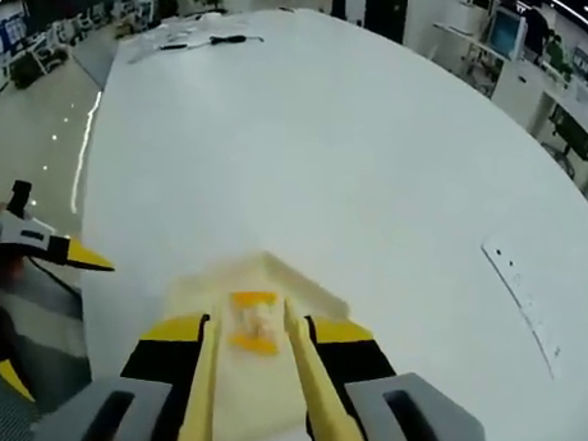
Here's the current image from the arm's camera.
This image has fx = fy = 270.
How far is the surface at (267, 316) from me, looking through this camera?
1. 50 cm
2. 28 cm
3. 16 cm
2. 28 cm
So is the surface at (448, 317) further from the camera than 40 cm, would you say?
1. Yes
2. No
2. No
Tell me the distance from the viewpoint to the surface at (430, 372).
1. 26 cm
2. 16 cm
1. 26 cm
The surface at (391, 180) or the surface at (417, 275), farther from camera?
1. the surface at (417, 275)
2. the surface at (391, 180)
2. the surface at (391, 180)
